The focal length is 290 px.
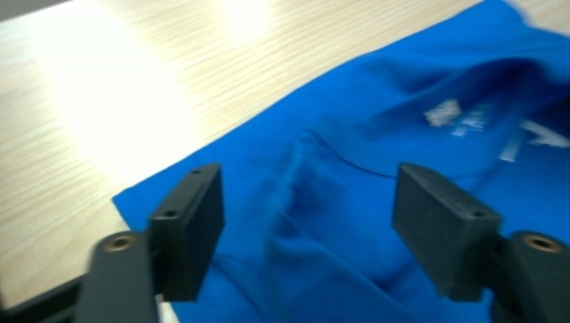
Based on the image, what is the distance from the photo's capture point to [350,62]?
20.0 centimetres

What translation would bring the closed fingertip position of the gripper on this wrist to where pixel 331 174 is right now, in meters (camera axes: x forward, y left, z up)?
(0.045, -0.016, 0.001)

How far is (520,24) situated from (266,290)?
261 mm

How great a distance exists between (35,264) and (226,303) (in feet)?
0.353

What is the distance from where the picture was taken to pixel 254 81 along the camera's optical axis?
223 millimetres

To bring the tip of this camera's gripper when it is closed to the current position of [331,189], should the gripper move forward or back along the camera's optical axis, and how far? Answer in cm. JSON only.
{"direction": "forward", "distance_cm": 3.8}

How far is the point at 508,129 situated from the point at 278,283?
16.0 cm

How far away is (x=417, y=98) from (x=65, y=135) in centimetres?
23.7

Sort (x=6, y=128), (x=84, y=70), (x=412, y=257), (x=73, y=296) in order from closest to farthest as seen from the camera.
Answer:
(x=73, y=296) < (x=412, y=257) < (x=6, y=128) < (x=84, y=70)

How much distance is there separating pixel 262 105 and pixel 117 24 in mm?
210

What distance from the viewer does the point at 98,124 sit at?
0.676 feet

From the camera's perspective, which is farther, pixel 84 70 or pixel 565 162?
pixel 84 70

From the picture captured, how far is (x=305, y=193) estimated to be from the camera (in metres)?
0.148

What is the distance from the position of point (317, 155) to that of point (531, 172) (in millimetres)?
115

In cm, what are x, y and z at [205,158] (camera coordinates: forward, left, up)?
(17.0, 4.7, 0.2)

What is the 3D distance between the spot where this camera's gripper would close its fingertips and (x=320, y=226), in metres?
0.032

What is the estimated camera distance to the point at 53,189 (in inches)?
6.84

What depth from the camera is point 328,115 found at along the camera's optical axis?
0.585 ft

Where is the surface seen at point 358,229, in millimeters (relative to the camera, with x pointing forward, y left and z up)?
(132, -33, -31)

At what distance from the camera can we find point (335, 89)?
189 mm

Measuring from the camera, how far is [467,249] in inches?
2.60

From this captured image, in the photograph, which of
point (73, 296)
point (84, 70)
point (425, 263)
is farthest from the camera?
point (84, 70)

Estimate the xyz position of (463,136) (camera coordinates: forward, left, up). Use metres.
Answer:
(0.171, -0.105, 0.015)

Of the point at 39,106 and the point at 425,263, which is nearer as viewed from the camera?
the point at 425,263

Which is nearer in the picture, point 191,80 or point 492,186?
point 492,186

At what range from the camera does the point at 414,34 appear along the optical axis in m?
0.231

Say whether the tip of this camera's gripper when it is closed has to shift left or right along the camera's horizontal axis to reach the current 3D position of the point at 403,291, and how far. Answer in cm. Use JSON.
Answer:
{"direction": "right", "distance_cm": 3.6}
